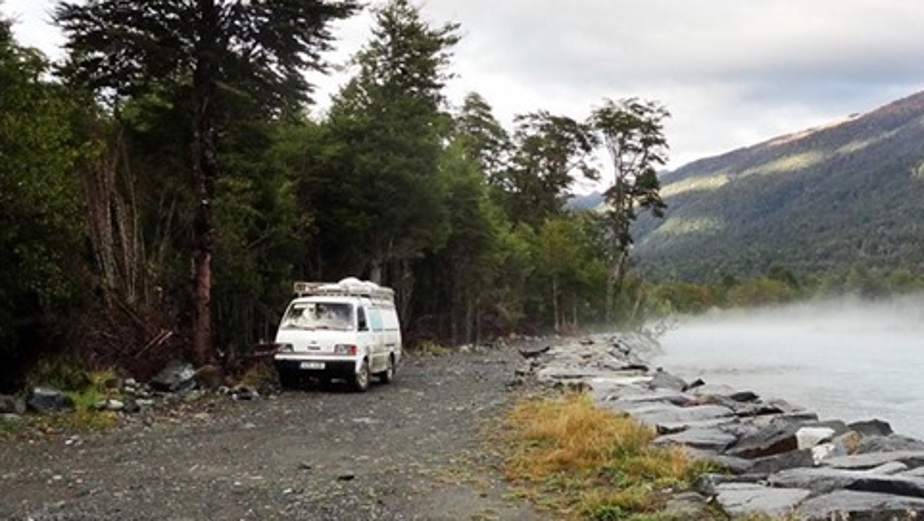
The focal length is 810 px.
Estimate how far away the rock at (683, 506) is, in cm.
719.5
